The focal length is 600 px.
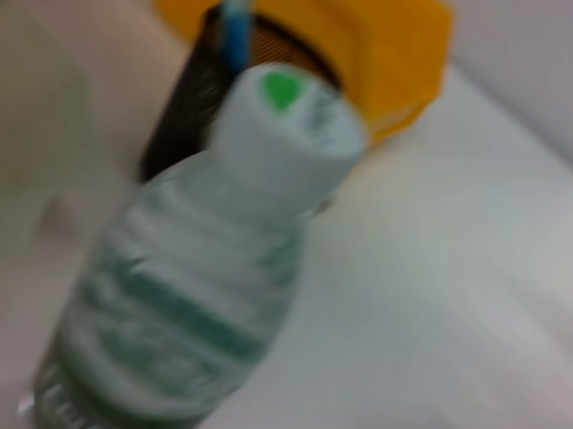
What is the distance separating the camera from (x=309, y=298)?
358 millimetres

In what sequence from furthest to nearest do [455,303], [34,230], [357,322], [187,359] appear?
1. [455,303]
2. [357,322]
3. [34,230]
4. [187,359]

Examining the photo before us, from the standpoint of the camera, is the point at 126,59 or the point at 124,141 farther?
the point at 126,59

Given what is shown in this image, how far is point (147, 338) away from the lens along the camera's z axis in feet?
0.51

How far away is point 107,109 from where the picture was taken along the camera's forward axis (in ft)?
1.26

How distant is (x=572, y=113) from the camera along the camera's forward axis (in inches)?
29.09

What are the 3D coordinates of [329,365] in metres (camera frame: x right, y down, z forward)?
(0.023, 0.083, 0.330)

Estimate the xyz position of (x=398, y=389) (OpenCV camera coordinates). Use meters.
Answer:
(0.063, 0.099, 0.344)

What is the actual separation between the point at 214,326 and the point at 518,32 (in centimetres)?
70.1

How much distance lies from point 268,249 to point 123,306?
4.0 cm

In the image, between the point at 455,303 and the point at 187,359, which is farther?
the point at 455,303

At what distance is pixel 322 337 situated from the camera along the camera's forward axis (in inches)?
13.48

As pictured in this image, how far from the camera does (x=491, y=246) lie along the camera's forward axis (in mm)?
512

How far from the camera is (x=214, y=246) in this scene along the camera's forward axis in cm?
14.6

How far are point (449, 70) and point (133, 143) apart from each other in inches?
20.16

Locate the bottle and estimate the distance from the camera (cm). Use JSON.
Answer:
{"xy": [201, 305], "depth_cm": 15.1}

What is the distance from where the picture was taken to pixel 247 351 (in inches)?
6.49

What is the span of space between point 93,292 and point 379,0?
0.42m
